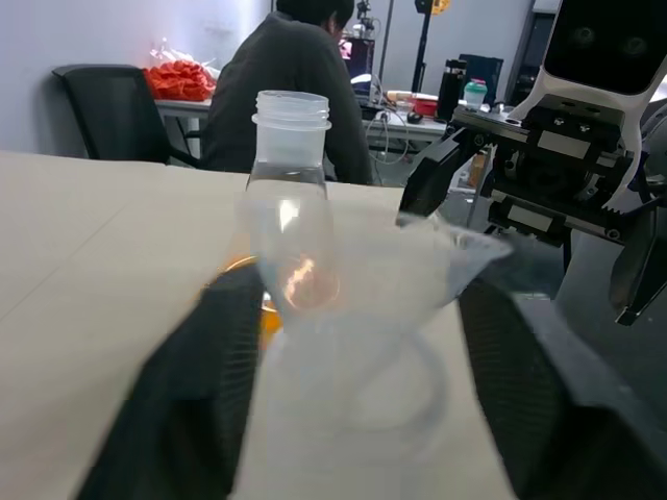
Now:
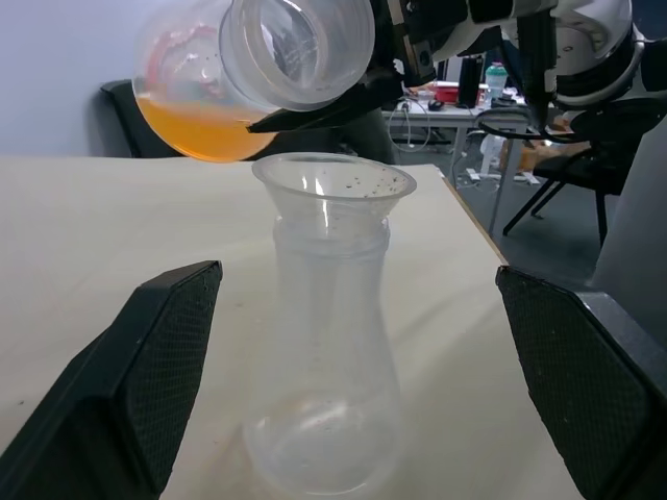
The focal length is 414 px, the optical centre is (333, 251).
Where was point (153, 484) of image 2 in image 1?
on the gripper
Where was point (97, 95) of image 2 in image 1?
[48, 79]
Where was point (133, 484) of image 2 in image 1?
on the gripper
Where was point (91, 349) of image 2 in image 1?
on the gripper
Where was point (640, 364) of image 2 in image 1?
on the gripper
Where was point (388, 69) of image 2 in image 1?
moved
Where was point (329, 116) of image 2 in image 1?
moved
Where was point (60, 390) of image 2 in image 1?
on the gripper
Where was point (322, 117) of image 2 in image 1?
moved
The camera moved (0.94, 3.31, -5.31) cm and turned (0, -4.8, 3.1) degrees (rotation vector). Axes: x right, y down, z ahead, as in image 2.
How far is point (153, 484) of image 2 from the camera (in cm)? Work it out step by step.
Same point in image 1: it moves with the camera, so can't triangulate
Estimated depth ≈ 6.5 cm
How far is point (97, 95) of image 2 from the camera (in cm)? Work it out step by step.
Same point in image 1: (48, 79)
Lens distortion: small
Corrected for the turn = (48, 79) rotated by (0, 4.8, -3.1) degrees = (88, 102)
Disparity in x = 88 − 97 = -9 px, too small to triangulate
Estimated depth ≈ 85.5 cm
